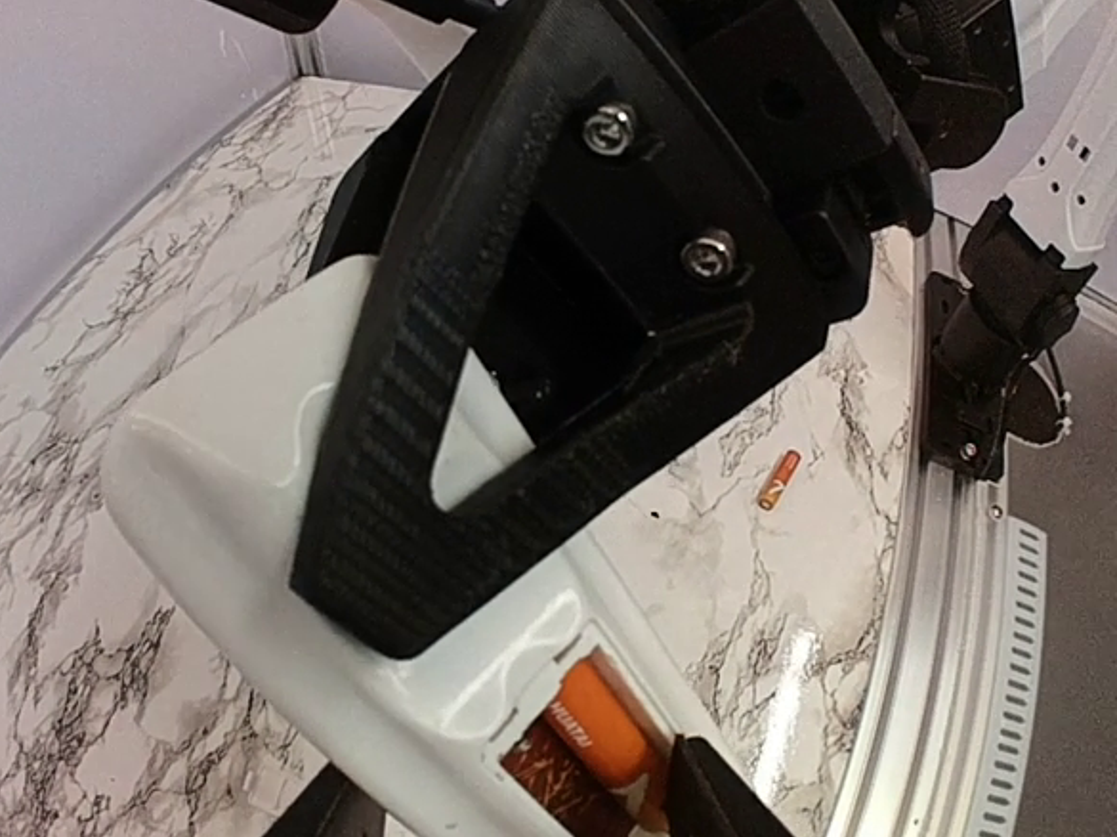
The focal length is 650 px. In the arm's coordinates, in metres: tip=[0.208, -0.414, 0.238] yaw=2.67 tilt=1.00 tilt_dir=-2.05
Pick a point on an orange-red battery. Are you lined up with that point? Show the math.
Orange-red battery: at (783, 472)
Spot straight below the gripper: (524, 772)
Offset right in the picture ~ 0.159 m
Offset up in the picture ~ 0.179 m
Picture right, in the arm's axes = (cos(yaw), sin(yaw)) = (cos(2.67), sin(2.67)) = (-0.891, 0.454)
Picture up, in the arm's axes = (-sin(yaw), cos(yaw)) = (-0.454, -0.891)
Move = offset right * picture right + offset up * picture up = 0.159 * (-0.891, 0.454) + 0.179 * (-0.454, -0.891) = (-0.223, -0.087) m
Goal = tip + move = (0.208, -0.414) + (-0.223, -0.087) = (-0.015, -0.501) m
Distance to move = sqrt((-0.223)**2 + (-0.087)**2) = 0.239 m
Lined up (within 0.02 m)? 0.239 >= 0.02, so no
